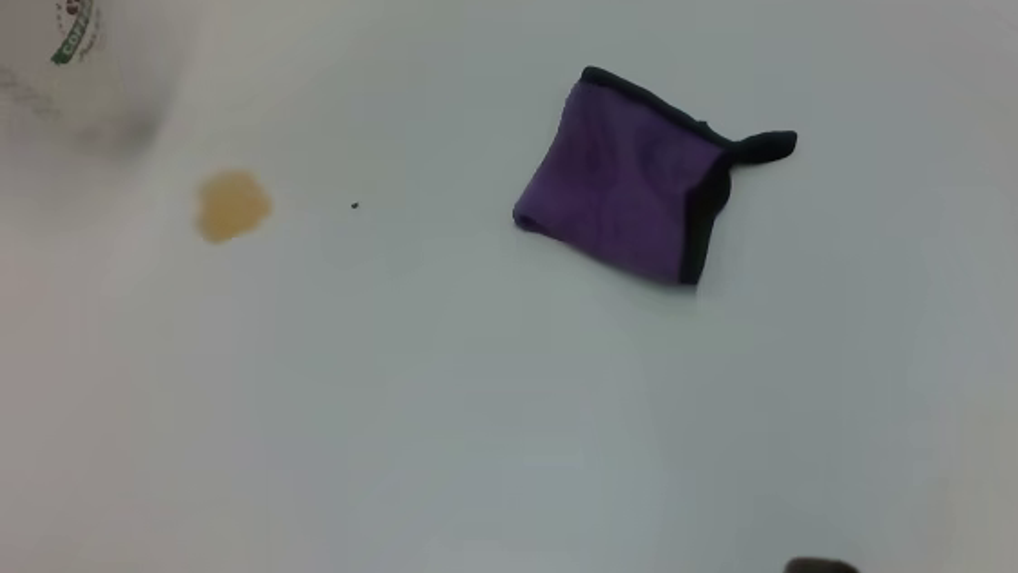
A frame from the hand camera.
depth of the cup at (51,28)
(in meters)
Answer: 0.522
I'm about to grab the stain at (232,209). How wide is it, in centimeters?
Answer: 4.1
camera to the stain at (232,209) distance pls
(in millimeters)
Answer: 595
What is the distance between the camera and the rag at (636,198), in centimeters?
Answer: 59.2
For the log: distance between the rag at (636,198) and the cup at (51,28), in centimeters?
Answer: 29.6
